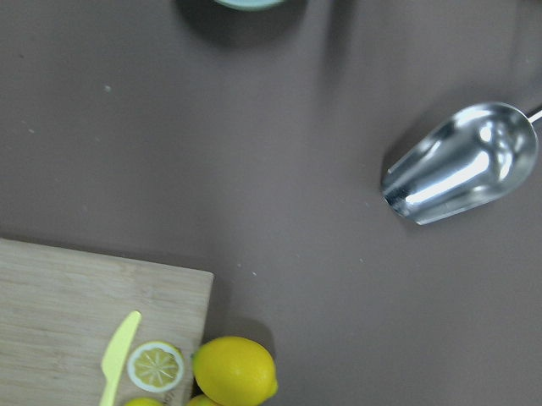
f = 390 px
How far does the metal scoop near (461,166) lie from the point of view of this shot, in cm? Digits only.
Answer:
39.7
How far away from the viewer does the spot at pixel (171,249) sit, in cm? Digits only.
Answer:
42.2
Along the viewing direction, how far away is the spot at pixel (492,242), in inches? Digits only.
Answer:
17.3
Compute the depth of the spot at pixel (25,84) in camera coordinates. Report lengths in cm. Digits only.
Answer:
39.2
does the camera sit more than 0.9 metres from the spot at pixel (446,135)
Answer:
no
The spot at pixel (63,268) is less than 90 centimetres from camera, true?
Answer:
yes
